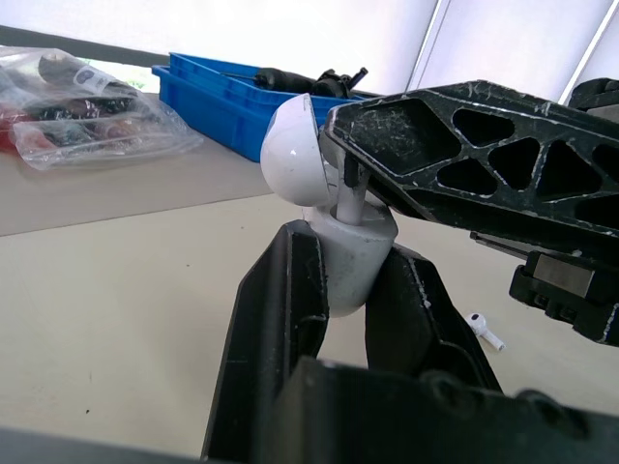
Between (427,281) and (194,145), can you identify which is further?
(194,145)

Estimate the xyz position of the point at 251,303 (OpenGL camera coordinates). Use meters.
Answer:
(-0.010, -0.013, -0.069)

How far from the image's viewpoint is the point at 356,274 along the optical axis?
0.257 ft

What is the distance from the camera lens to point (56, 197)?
0.289 metres

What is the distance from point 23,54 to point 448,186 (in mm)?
510

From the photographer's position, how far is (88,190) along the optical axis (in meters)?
0.309

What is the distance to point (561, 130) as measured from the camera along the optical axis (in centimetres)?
6.1

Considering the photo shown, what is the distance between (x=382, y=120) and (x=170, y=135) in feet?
1.260

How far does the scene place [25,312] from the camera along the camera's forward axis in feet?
0.620

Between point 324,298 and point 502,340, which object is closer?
point 324,298

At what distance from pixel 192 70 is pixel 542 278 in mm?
490

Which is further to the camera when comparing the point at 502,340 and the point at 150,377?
the point at 502,340

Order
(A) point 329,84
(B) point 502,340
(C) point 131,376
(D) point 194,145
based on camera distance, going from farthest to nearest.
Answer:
(A) point 329,84 → (D) point 194,145 → (B) point 502,340 → (C) point 131,376

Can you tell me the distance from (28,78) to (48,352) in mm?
335

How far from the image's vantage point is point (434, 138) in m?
0.064

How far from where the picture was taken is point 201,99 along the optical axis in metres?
0.483

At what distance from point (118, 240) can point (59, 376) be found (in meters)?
0.115

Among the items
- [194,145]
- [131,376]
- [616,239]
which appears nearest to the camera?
[616,239]

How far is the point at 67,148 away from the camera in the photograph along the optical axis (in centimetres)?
31.7

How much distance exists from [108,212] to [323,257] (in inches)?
10.58

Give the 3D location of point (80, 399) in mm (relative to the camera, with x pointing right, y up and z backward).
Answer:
(-95, -70, -156)

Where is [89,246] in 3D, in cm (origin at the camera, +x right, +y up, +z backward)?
(-14.4, -0.9, -24.7)

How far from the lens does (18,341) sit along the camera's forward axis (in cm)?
17.5
